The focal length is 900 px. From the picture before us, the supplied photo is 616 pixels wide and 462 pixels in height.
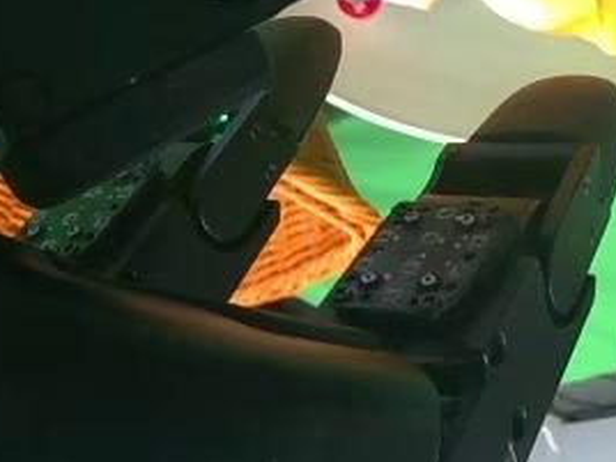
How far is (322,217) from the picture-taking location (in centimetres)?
39.7

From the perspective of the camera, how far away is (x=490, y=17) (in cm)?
31.2

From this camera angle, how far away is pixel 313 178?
0.37 metres

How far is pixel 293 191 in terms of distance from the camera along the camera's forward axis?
0.37 meters

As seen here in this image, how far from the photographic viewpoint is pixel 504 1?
257 mm

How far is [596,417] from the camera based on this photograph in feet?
7.76

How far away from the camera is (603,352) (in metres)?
0.68

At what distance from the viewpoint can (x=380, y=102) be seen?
303 millimetres

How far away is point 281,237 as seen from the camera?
0.46 m
